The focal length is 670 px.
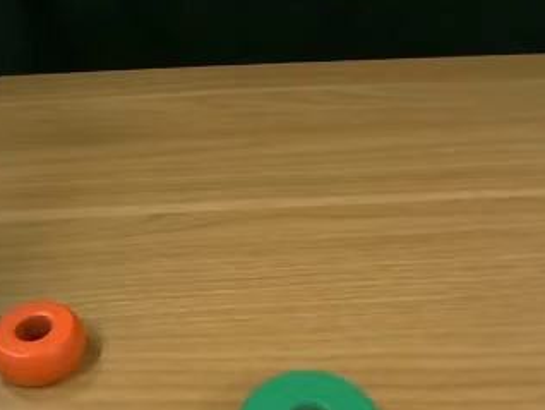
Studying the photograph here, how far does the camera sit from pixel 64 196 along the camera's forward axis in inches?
16.83

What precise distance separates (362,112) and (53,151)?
0.236m

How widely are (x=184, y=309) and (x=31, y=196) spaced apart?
0.156 m

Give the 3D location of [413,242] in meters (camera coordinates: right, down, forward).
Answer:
(0.080, 0.022, 0.387)

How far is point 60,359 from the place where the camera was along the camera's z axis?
286mm

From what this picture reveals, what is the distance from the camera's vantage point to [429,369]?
30.4 cm

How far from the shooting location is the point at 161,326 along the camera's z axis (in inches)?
12.79

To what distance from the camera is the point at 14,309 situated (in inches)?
13.11

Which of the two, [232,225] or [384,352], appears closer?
[384,352]

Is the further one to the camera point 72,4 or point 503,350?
point 72,4

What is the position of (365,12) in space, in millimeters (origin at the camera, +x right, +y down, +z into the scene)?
(93, -193, 702)

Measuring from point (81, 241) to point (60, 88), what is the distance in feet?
0.765

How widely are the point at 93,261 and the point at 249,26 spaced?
1.334 ft

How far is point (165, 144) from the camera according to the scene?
1.595 feet

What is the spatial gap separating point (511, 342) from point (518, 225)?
103 mm

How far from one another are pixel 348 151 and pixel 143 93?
192mm

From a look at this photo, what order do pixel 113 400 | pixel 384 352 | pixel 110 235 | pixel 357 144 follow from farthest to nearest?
1. pixel 357 144
2. pixel 110 235
3. pixel 384 352
4. pixel 113 400

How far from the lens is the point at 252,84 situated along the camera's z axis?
57.8 centimetres

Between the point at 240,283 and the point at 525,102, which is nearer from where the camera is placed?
the point at 240,283

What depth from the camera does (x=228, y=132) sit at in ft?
1.648

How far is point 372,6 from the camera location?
0.698 metres

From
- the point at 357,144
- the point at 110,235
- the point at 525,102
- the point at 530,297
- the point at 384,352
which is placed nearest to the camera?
the point at 384,352

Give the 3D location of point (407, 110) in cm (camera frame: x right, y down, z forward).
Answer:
(10.3, -7.2, 53.4)
